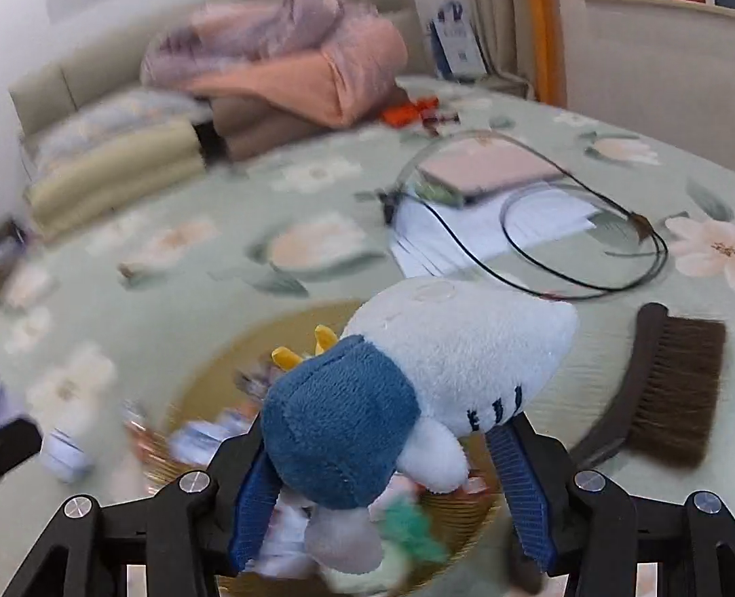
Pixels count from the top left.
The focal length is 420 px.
Could you work out the distance between the spot at pixel (x=303, y=407) and the spot at pixel (x=569, y=216) in cm? Leave out the unit. -> 57.4
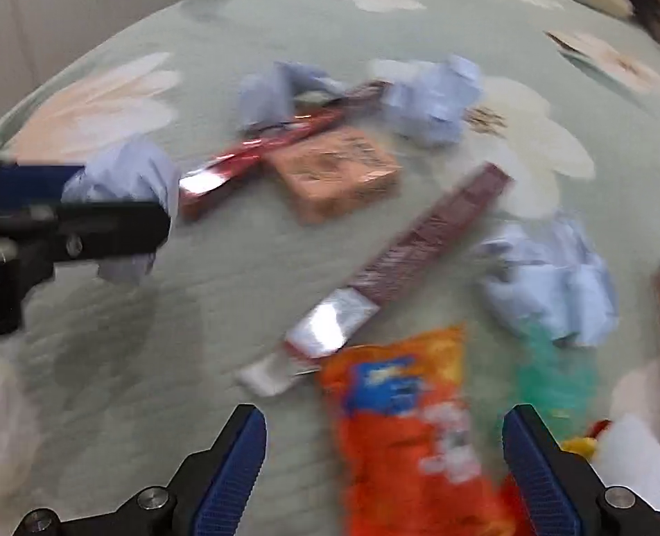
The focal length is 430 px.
Could you work out the distance between the spot at pixel (x=236, y=106) and the spot at pixel (x=188, y=198) in cm? Leave out the unit. -> 10.7
